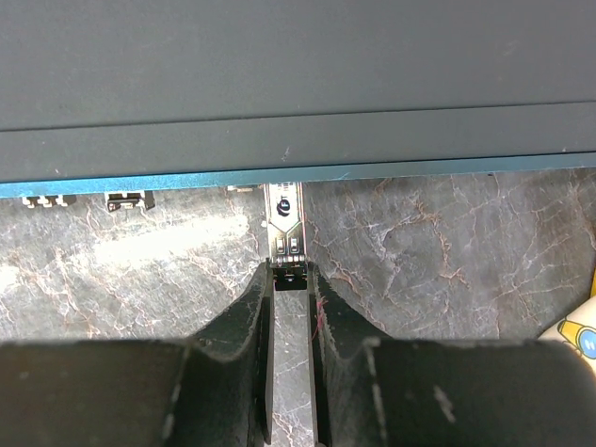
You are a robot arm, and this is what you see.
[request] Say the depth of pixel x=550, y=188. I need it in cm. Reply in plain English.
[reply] Looking through the camera, pixel x=550, y=188 is about 16.7 cm away.
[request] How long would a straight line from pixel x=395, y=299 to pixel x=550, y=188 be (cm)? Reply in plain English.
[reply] As the crow flies, pixel x=395, y=299 to pixel x=550, y=188 is 8.7 cm.
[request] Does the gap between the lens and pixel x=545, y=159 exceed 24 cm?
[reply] Nope.
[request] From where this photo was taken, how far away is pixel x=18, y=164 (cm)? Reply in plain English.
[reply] In this image, the depth of pixel x=18, y=164 is roughly 11.5 cm.
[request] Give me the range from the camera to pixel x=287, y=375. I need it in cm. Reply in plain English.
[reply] In this image, the depth of pixel x=287, y=375 is roughly 18.5 cm.
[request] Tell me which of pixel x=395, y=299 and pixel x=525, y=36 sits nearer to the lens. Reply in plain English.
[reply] Measured from the camera, the closer of pixel x=395, y=299 and pixel x=525, y=36 is pixel x=525, y=36.
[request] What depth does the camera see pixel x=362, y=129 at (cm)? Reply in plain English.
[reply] The range from the camera to pixel x=362, y=129 is 11.6 cm.
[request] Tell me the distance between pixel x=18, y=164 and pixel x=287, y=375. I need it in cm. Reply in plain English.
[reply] The direct distance between pixel x=18, y=164 and pixel x=287, y=375 works out to 14.5 cm.
